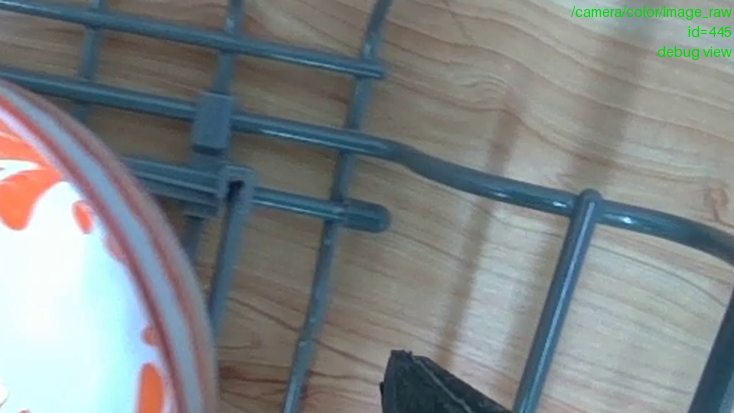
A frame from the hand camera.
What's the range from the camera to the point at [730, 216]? 21.6 centimetres
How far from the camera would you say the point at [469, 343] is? 21.7 centimetres
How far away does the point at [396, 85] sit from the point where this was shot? 20.4 centimetres
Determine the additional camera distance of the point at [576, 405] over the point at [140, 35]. 2.9 centimetres
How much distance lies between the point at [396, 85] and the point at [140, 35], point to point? 5.5 centimetres
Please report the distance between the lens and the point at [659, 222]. 21.5 centimetres
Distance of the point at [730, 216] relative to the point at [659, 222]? 1.5 centimetres
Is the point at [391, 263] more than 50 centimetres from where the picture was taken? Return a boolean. False
